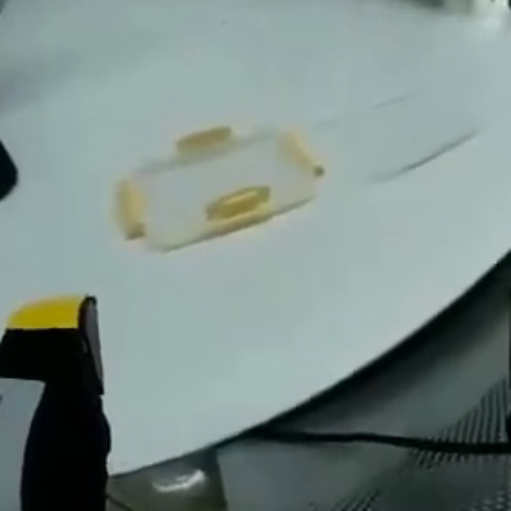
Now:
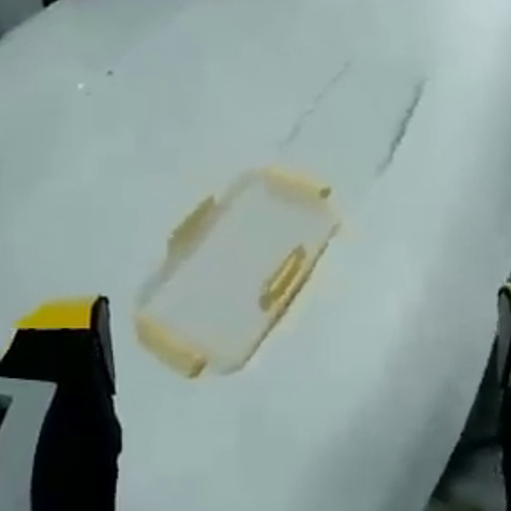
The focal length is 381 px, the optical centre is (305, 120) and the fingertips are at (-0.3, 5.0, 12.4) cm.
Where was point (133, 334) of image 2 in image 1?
[113, 191]
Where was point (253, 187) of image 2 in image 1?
[270, 142]
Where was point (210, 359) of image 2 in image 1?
[147, 234]
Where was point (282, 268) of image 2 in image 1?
[240, 193]
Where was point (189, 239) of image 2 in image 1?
[196, 152]
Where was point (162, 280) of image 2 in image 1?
[161, 169]
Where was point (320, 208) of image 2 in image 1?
[308, 180]
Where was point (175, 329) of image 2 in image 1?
[145, 205]
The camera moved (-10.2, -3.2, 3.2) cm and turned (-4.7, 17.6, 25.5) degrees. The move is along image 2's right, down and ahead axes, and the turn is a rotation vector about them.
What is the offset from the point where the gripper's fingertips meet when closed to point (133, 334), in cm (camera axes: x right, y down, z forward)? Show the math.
Same point in image 1: (113, 191)
Lens distortion: too large to triangulate
Depth by eye ≈ 25.3 cm
Right of the camera ≈ -14.1 cm
Down from the camera ≈ 17.5 cm
Offset = (right, down, depth) - fingertips = (-14.1, 17.5, 25.3) - (-0.3, 5.0, 12.4) = (-13.8, 12.5, 12.9) cm
Between the fingers? no
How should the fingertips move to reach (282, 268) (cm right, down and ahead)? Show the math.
Same point in image 1: (240, 193)
Lens distortion: small
Without the rotation = (240, 193) rotated by (4.7, -17.6, -25.5) degrees = (151, 216)
Disparity in x = 151 - 282 = -131 px
Pixels from centre = 151 - 305 = -154 px
Depth = (focal length · move right - pixels from centre · move ahead) / disparity = (381 · (-10.2) - (-154) · 3.2) / (-131) = (-3886.2 - (-492.8)) / (-131) = -3393.4 / (-131) = 25.9 cm
Right of the camera ≈ -1.7 cm
Down from the camera ≈ 10.6 cm
Offset = (right, down, depth) - fingertips = (-1.7, 10.6, 25.9) - (-0.3, 5.0, 12.4) = (-1.4, 5.6, 13.5) cm
Between the fingers? no
